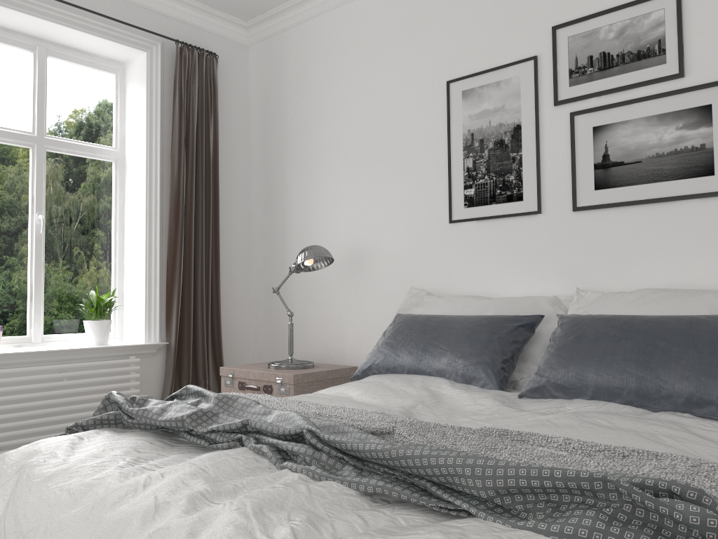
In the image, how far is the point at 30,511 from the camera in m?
1.52

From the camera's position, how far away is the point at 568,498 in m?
1.10

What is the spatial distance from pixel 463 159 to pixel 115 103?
2.48m

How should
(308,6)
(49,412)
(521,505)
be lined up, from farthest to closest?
(308,6) → (49,412) → (521,505)

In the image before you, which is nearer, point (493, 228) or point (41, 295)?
point (493, 228)

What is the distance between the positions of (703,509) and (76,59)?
433cm

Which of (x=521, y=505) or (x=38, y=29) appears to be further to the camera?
(x=38, y=29)

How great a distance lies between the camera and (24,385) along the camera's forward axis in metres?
3.37

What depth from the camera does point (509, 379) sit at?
8.90 ft

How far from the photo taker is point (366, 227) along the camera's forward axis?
392 cm

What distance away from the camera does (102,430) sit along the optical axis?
2000 millimetres

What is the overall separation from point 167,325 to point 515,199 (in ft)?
7.73

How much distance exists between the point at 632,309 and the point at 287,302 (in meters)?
2.46

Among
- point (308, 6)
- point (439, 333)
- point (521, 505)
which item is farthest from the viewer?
point (308, 6)

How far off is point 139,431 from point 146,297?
223 centimetres

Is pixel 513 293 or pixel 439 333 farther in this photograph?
pixel 513 293

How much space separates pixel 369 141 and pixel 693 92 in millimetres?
1852

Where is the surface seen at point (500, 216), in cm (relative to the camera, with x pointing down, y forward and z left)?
(-28, 328, -74)

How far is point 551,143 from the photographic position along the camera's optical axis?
10.2 ft

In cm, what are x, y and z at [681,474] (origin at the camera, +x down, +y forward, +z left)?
(43, 130, -67)

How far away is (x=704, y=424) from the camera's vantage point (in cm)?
191

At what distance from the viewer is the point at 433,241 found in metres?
3.57

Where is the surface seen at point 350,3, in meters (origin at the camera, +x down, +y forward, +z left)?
(-1.74, 4.07, 0.06)
